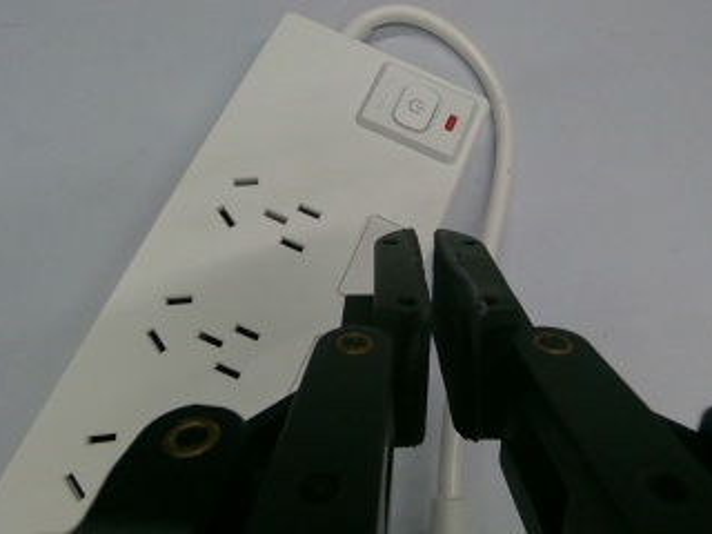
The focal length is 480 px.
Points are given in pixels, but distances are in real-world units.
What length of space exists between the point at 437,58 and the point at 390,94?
0.049 m

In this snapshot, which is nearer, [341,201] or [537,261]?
[341,201]

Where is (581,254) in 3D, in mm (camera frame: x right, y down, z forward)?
(91, -5, 188)

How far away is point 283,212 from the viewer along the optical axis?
161 millimetres

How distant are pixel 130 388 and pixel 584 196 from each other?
7.10 inches

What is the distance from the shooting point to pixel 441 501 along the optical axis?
0.142 m

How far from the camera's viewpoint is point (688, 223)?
19.4cm

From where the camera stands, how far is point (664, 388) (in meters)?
0.176

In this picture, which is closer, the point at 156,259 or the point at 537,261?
the point at 156,259

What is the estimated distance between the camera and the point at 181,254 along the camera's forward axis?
0.156 metres

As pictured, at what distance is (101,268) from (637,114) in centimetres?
22.9

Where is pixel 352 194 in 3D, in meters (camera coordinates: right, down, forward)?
(-0.001, -0.025, 0.164)

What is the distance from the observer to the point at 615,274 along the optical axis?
187 mm

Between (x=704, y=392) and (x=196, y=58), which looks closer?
(x=704, y=392)

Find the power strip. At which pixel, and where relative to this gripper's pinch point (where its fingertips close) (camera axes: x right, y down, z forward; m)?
[254, 256], offset (-0.051, -0.010, 0.045)

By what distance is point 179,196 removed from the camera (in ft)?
0.526

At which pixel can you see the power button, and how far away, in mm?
(414, 107), 171 mm

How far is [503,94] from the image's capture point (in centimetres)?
20.0

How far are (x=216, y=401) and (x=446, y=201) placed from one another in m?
0.098
